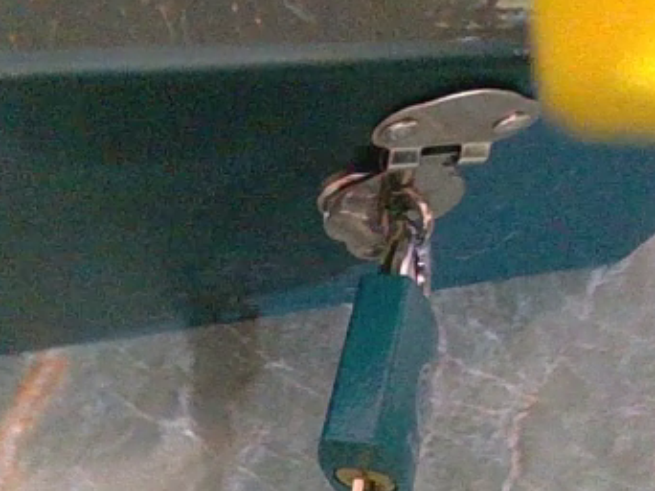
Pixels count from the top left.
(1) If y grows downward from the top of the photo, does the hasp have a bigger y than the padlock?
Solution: no
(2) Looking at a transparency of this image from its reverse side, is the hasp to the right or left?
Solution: left
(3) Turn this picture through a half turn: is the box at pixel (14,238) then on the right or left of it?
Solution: right
